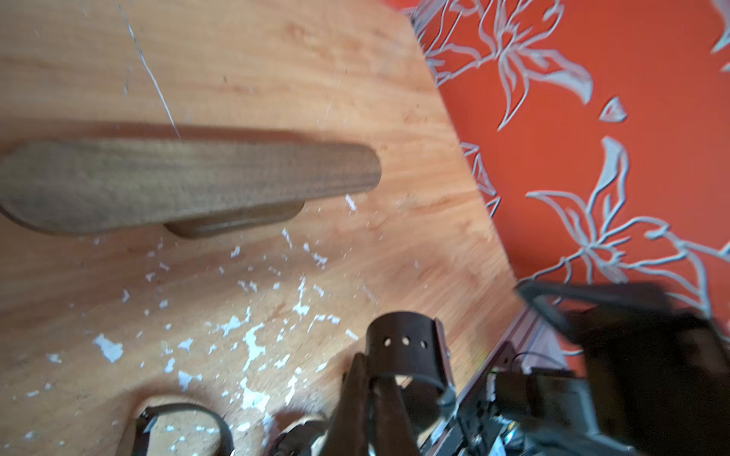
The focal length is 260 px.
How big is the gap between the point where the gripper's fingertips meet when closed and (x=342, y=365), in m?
0.207

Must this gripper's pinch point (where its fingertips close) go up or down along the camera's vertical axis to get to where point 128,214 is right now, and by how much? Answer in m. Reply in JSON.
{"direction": "up", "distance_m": 0.054}

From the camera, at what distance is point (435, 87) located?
0.628 meters

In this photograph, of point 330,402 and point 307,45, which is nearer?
point 330,402

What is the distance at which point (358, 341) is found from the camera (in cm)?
29.6

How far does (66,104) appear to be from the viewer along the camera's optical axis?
0.203m

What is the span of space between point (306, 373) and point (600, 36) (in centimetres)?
71.1

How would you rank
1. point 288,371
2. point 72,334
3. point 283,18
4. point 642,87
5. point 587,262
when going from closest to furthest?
point 72,334 → point 288,371 → point 283,18 → point 642,87 → point 587,262

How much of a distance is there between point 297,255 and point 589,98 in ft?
2.022

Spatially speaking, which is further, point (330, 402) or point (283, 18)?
point (283, 18)

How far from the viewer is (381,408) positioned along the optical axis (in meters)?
0.068

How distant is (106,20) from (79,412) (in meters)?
0.306

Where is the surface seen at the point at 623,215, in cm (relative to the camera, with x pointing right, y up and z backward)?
(49.5, 1.0, -49.6)

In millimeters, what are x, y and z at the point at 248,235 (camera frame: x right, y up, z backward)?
(-122, -14, -257)

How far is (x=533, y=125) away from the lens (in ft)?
1.894

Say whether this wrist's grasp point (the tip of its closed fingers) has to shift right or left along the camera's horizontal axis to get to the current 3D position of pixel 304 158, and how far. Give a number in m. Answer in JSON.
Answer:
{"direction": "left", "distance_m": 0.056}

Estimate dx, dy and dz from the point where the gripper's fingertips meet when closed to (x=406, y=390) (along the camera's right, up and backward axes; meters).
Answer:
(0.015, -0.015, -0.010)

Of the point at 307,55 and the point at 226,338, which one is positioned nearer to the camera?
the point at 226,338

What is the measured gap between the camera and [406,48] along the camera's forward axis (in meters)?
0.598

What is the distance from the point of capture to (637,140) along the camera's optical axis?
1.528 ft

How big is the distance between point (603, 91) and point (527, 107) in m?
0.129

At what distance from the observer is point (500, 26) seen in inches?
23.17

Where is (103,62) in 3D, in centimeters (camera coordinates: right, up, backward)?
(-23.6, 13.1, -22.7)

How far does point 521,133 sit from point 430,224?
13.76 inches

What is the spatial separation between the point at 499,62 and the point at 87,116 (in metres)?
0.719

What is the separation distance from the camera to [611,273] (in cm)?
52.7

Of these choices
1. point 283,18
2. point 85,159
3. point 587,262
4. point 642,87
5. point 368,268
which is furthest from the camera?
point 587,262
